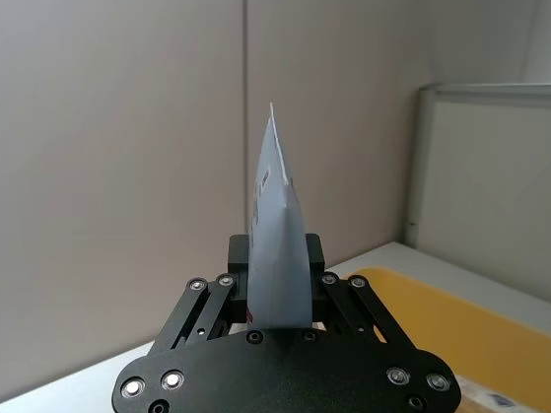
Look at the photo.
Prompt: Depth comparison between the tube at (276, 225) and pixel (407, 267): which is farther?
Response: pixel (407, 267)

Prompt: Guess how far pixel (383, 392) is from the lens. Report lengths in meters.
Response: 0.109 m

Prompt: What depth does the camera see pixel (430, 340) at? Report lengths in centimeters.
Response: 52.8 cm

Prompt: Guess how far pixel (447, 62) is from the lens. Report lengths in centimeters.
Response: 85.3 cm

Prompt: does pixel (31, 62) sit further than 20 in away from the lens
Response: nope

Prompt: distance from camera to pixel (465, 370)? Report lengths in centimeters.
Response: 49.7 cm

